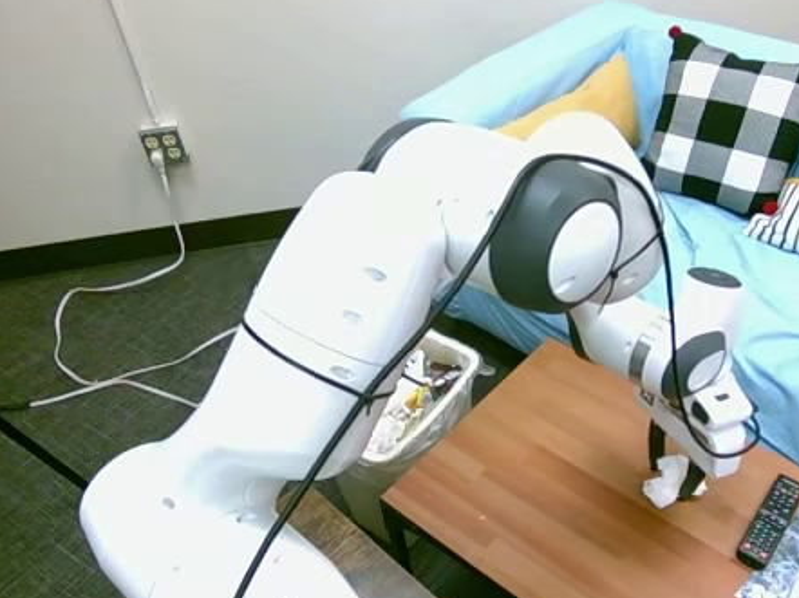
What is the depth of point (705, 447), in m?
0.923
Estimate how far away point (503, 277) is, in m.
0.469
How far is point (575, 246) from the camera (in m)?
0.451
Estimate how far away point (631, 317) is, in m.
0.840
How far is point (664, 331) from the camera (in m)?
0.812
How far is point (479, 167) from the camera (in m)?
0.480
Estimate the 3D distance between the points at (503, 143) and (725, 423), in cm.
53.0
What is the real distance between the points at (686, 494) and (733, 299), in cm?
30.5
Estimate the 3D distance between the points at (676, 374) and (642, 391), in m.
0.244
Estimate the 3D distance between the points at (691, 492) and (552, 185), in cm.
66.7
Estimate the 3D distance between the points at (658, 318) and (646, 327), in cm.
1.9
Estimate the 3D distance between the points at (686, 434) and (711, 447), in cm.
6.0
